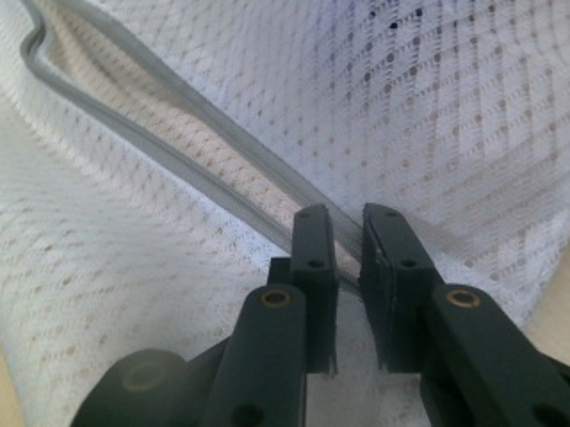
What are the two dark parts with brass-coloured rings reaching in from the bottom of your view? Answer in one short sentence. They are the fingers of your gripper.
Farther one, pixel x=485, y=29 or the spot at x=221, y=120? The spot at x=221, y=120
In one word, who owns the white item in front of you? Unknown
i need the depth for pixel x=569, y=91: 98 mm
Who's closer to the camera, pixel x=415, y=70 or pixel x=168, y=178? Pixel x=415, y=70
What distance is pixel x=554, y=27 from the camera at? 101 mm
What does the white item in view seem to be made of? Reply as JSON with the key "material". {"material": "mesh fabric"}
